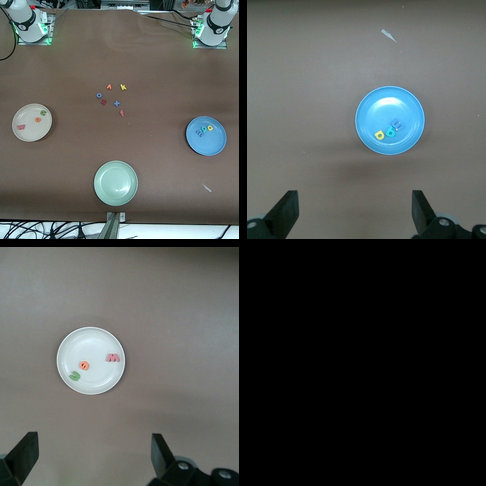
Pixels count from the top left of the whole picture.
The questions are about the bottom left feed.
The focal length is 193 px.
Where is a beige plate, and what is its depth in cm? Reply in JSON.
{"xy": [93, 341], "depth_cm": 57.0}
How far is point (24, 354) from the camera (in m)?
0.59
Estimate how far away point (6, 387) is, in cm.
60.5
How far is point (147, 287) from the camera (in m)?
0.55
